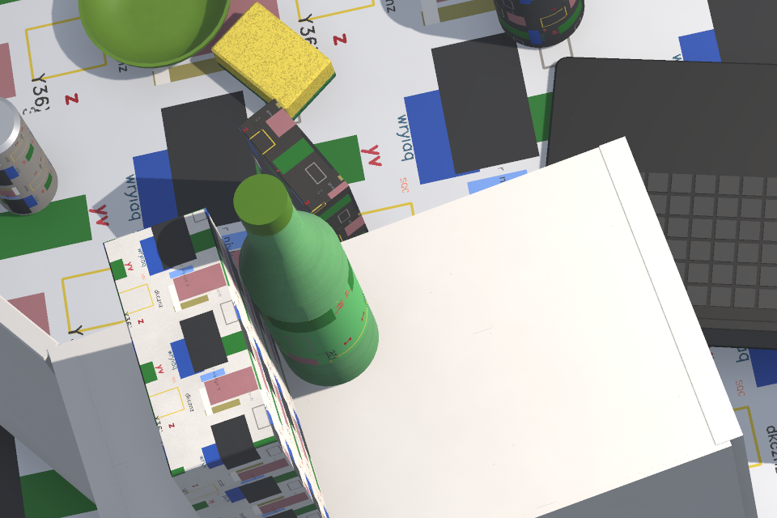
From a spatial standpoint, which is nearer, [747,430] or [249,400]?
[249,400]

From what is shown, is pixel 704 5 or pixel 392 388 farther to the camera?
pixel 704 5

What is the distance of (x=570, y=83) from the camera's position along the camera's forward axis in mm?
2828

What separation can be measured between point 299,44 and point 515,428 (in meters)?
0.85

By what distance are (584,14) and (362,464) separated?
0.87 meters

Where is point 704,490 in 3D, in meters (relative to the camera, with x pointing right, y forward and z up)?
(0.192, 2.107, -0.140)

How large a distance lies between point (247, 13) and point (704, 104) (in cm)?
38.6

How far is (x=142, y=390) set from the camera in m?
2.12

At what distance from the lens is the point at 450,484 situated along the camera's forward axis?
6.774ft

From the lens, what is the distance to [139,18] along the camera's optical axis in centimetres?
291.7

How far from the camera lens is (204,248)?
1.92 m

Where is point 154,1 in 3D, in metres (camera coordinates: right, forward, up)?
(-0.197, 2.921, 0.217)

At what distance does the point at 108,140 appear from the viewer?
2.89 metres

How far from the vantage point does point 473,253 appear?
6.938 ft

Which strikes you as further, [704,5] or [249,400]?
[704,5]

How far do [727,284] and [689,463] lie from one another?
70.9 cm

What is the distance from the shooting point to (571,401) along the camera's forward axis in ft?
6.80

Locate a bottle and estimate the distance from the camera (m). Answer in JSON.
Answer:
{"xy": [303, 286], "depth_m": 1.958}
